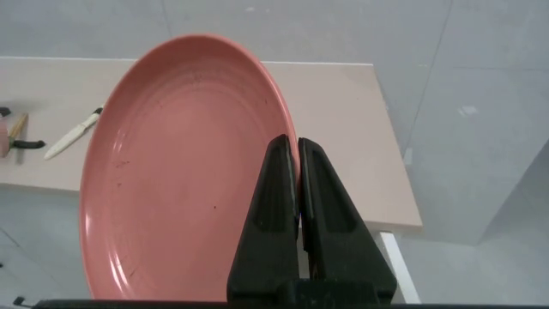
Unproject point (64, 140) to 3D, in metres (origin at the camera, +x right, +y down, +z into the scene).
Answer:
(-0.425, -0.024, 0.577)

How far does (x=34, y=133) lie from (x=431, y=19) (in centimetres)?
100.2

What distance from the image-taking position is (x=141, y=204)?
0.186 m

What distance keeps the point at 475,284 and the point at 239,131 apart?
1.400 metres

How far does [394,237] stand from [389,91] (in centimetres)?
58.0

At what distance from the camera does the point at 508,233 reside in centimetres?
129.8

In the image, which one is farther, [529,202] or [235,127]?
[529,202]

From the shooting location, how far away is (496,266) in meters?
1.179

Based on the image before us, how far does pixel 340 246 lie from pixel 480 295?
1.405 meters

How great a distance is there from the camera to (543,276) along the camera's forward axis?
1.146 m

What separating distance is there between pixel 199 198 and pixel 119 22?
0.930 m

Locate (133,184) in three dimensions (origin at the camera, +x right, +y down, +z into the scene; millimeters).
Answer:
(-94, 22, 191)

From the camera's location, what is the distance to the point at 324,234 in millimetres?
80

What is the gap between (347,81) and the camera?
2.495ft

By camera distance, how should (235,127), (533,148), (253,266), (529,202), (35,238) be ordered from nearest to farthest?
1. (253,266)
2. (235,127)
3. (35,238)
4. (533,148)
5. (529,202)

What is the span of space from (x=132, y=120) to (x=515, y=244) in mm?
1661

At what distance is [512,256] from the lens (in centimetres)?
121.2

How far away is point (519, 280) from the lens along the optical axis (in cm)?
113.4

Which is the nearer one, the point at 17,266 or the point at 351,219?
the point at 351,219

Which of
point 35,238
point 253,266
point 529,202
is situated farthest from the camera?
point 529,202

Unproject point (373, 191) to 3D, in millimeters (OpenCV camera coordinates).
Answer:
(167, 65, 464)

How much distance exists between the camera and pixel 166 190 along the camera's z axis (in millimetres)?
178

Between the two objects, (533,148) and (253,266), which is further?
(533,148)
